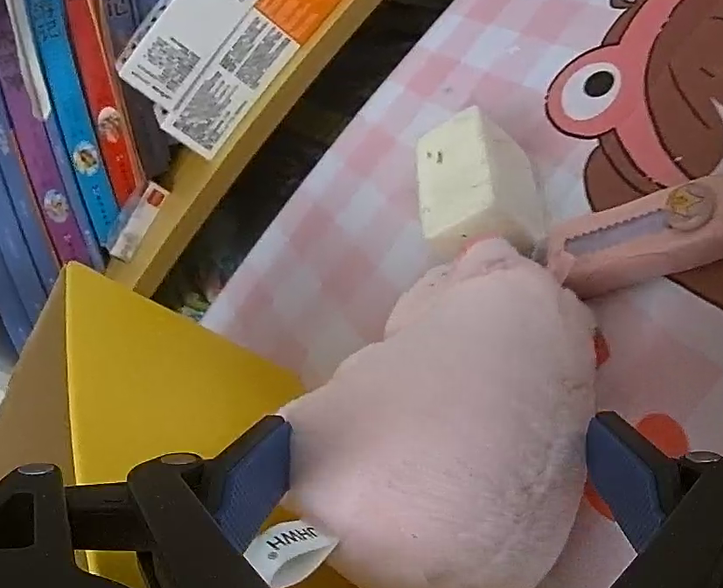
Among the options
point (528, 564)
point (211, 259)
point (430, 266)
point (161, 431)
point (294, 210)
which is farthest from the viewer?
point (211, 259)

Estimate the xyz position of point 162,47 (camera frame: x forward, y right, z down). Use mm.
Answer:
(337, -115, -136)

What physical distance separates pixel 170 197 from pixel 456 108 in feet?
0.66

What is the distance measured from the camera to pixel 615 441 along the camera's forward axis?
120 mm

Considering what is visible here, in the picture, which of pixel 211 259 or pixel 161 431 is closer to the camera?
pixel 161 431

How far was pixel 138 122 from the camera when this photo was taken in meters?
0.40

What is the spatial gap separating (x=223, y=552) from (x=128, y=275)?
36.4 cm

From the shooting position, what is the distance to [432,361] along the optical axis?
0.15 m

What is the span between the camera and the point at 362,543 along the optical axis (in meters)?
0.13

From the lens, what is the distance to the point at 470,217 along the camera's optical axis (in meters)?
0.21

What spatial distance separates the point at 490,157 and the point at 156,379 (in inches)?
5.31

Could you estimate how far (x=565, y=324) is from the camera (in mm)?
160

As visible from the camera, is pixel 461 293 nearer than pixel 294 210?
Yes

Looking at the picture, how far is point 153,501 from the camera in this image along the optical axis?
89 millimetres

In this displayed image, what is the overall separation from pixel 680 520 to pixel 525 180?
0.581 ft

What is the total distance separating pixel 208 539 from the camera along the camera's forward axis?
79 millimetres

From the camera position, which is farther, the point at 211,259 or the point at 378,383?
the point at 211,259

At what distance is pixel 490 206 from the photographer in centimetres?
20.4

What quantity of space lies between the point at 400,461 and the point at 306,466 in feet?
0.07

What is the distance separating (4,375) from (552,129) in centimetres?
35.7

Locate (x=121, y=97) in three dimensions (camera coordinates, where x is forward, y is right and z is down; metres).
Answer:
(0.383, -0.155, -0.122)

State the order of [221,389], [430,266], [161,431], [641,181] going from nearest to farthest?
[161,431] < [641,181] < [221,389] < [430,266]

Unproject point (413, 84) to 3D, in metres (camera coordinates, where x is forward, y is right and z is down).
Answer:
(0.343, 0.027, -0.114)
